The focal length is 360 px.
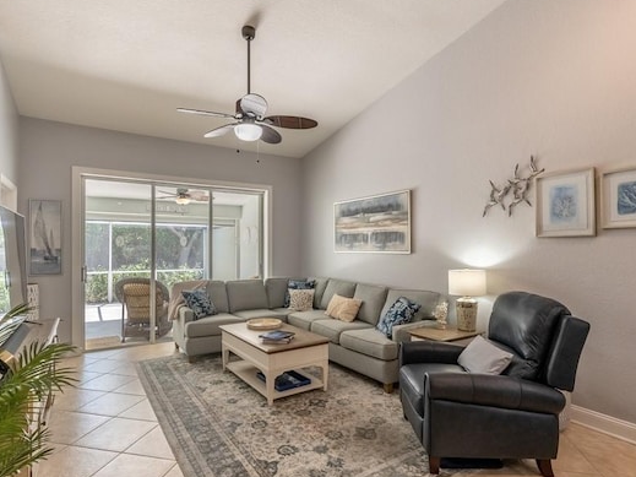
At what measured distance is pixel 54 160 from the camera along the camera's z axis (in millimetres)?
4396

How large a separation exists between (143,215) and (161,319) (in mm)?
1490

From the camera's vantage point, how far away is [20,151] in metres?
4.19

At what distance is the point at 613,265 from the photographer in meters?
2.67

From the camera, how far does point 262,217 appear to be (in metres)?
6.10

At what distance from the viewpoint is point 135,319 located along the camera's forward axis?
492 centimetres

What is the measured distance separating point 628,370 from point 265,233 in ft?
15.6

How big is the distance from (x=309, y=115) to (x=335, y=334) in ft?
9.61

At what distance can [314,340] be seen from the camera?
3.24m

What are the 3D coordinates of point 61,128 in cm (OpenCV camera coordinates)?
(-317, -136, 444)

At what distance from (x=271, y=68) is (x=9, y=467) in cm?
374

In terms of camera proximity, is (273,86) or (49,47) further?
(273,86)

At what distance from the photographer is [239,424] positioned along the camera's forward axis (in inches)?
106

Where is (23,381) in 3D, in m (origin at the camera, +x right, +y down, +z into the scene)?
(-0.99, 0.48, 1.19)

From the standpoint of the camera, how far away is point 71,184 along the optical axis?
448 centimetres

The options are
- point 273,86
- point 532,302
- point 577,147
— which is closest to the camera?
point 532,302

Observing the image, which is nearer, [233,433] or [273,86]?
[233,433]

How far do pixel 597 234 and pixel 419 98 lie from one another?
2329mm

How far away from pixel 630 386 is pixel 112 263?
18.1ft

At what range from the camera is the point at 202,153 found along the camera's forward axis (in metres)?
5.42

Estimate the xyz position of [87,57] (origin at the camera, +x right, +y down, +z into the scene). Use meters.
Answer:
(-2.17, -1.71, 3.40)

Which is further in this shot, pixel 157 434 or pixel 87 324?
pixel 87 324

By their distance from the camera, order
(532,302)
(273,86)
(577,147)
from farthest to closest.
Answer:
(273,86) > (577,147) > (532,302)
